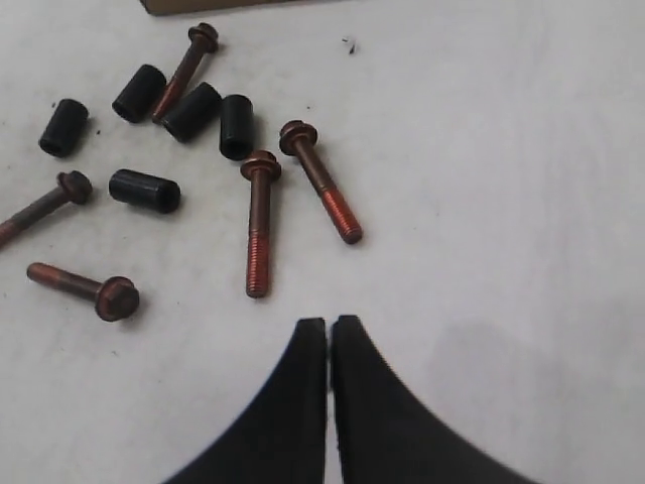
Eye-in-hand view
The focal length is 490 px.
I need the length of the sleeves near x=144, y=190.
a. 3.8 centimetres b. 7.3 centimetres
a
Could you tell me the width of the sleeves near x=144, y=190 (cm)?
1.7 centimetres
